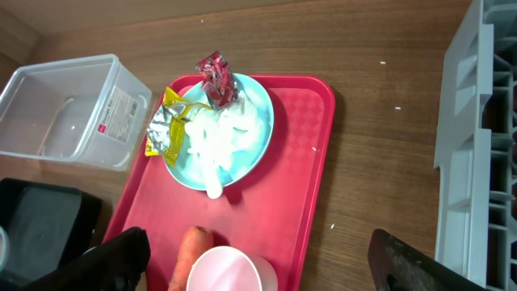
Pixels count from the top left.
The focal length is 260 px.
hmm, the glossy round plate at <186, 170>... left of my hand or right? I'm going with left.
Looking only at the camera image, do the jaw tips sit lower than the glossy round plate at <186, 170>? Yes.
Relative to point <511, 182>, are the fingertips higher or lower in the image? In the image, the fingertips appear lower than point <511, 182>.
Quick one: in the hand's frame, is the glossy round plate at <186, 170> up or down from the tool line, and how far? It's 12.7 cm down.
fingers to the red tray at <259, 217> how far The red tray at <259, 217> is 24.3 cm away.
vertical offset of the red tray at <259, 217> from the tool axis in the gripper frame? Go 15.0 cm down.
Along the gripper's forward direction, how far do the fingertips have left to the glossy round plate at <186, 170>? About 26.8 cm, forward only.
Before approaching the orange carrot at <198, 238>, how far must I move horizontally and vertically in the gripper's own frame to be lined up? It's 7.0 cm left and 16.0 cm down.
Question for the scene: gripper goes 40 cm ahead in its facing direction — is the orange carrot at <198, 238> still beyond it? No
